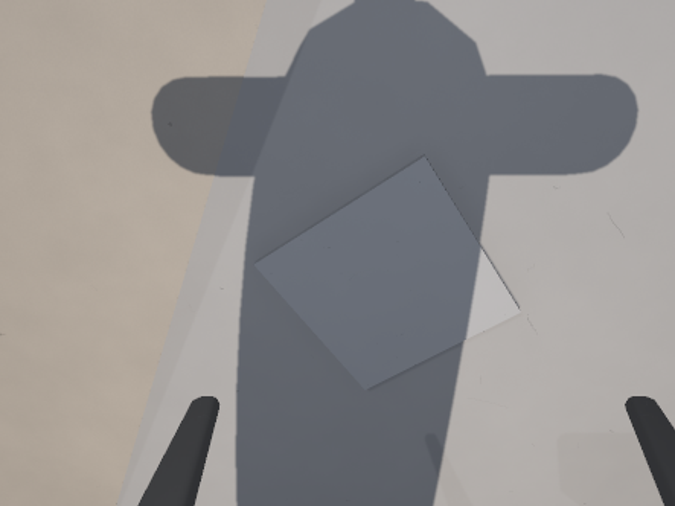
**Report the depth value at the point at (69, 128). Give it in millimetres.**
It's about 216 millimetres away.

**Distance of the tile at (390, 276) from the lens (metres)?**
0.232 metres from the camera.

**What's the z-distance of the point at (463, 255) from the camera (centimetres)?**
Roughly 22.4 centimetres from the viewpoint.

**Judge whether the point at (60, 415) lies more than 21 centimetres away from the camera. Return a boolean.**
True

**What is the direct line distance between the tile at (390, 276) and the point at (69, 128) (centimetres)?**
About 14.8 centimetres apart.

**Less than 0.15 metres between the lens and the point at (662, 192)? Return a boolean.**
False

